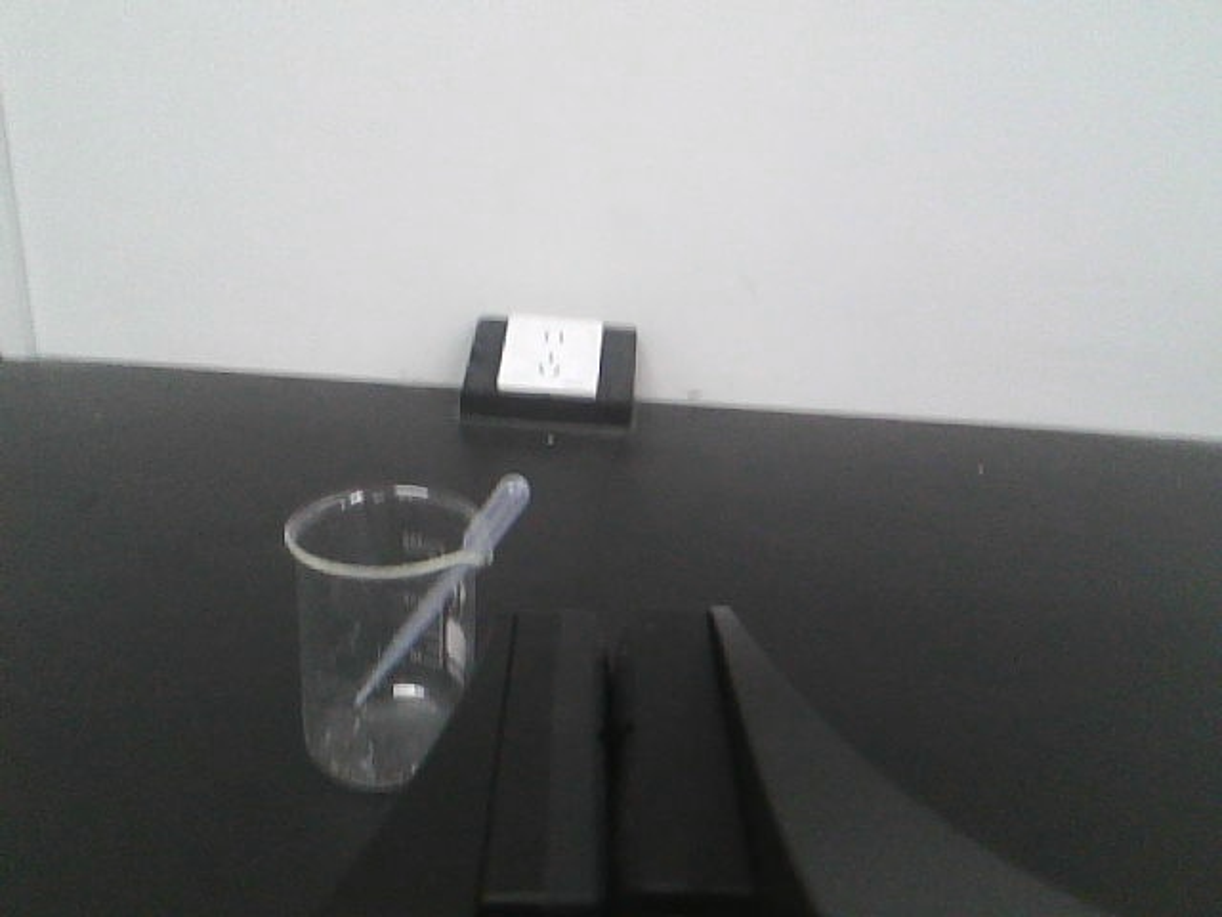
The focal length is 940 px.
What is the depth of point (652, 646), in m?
0.108
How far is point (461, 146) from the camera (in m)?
0.816
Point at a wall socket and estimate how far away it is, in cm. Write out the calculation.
Pixel: (552, 363)
Edge pixels: (501, 352), (600, 360)
Size in the image = sqrt((600 - 501)**2 + (360 - 352)**2) = 99 px
True size ~ 8.7 cm
Distance from the camera = focal length * true size / size in the image = 940 * 8.7 / 99 = 82.6 cm
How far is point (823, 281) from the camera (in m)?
0.842
